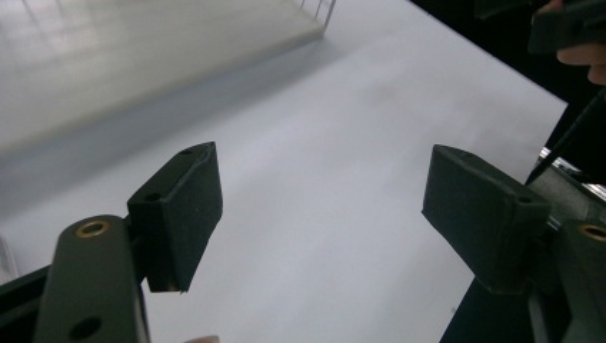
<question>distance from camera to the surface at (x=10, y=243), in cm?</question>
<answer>Close to 18.6 cm.</answer>
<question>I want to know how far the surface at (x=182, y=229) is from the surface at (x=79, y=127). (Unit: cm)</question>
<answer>21.6 cm or so.</answer>
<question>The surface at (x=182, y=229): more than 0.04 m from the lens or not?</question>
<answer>Yep</answer>
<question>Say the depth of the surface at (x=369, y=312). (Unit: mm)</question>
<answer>It's roughly 219 mm from the lens.</answer>
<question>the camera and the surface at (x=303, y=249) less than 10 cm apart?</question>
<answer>Nope</answer>
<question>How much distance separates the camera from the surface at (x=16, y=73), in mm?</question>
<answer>I'd say 240 mm.</answer>
